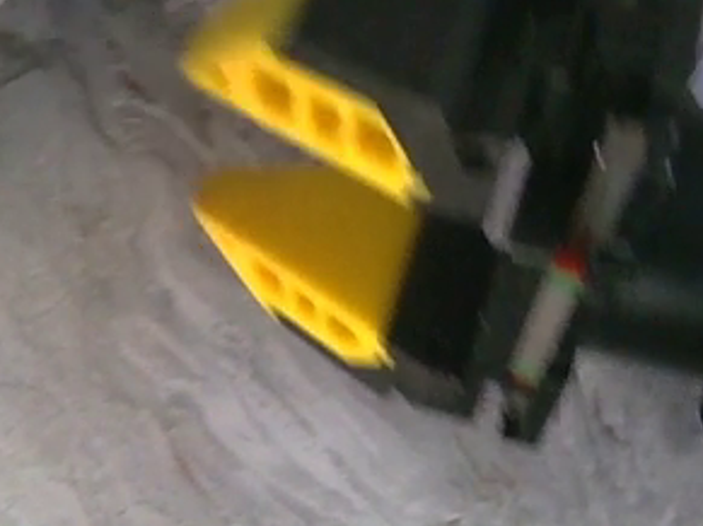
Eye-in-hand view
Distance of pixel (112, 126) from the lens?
25.9 centimetres.
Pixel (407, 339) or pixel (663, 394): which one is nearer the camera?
Pixel (407, 339).
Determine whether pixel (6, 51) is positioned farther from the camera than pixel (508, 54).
Yep.
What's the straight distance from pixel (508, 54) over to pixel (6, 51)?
12.9 centimetres.
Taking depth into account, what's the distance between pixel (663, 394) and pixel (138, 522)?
31.6 centimetres.
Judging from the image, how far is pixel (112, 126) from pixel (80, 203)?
2.3 centimetres.
